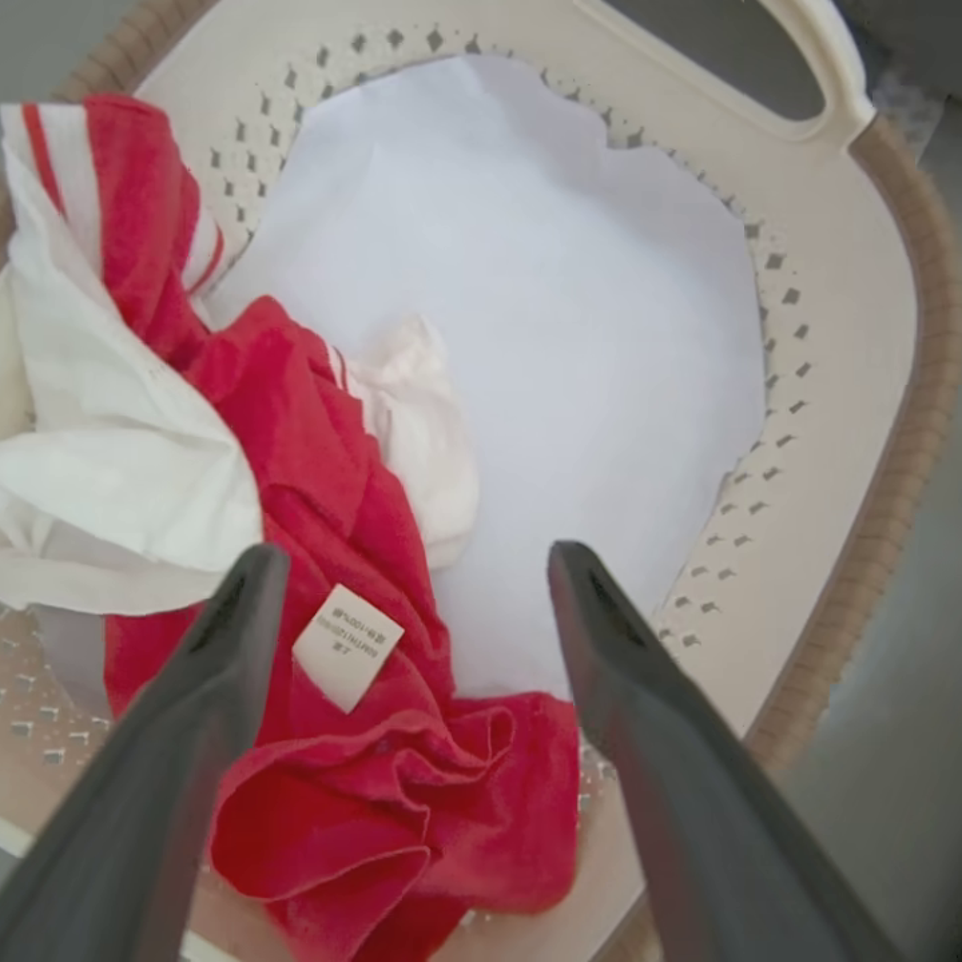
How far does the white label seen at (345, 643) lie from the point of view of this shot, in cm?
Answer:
Approximately 20.2 cm.
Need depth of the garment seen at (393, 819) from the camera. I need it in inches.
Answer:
Approximately 6.9 in.
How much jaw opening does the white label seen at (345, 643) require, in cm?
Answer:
Approximately 2.6 cm.
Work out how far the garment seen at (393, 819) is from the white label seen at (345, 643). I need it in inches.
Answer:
Approximately 2.1 in.
